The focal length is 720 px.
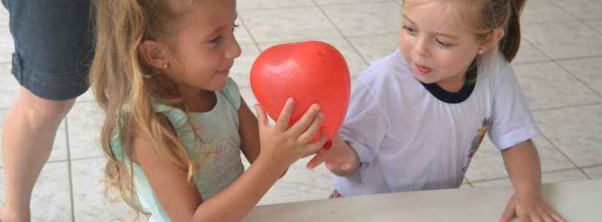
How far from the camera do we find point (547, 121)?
8.67ft

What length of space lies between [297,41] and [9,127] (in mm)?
1727

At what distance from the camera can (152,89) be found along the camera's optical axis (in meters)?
1.05

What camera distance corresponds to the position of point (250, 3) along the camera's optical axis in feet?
11.9

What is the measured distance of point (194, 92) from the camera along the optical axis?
115 centimetres

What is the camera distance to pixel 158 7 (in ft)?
3.35

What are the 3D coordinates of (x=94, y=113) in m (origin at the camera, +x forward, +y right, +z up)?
(2.53, -0.73, -0.01)

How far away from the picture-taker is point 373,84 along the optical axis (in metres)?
1.25

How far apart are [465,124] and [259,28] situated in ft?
6.99

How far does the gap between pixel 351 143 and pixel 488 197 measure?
263 mm

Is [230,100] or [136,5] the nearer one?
[136,5]

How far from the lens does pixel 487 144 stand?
98.3 inches

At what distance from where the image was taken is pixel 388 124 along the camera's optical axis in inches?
49.5

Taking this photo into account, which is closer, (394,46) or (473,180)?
(473,180)

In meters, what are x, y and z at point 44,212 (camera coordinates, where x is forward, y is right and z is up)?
(2.06, -0.74, -0.29)

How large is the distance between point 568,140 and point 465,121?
56.9 inches

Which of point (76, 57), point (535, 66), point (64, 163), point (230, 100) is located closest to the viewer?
point (230, 100)

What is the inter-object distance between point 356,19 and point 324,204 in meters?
2.51

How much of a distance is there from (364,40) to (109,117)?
229 centimetres

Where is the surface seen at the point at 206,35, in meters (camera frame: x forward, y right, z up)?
(1.01, -0.13, 0.11)

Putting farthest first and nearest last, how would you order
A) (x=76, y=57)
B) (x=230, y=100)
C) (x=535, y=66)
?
(x=535, y=66) → (x=76, y=57) → (x=230, y=100)

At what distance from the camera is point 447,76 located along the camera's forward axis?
1.21m

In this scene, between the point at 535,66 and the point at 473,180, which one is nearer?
the point at 473,180
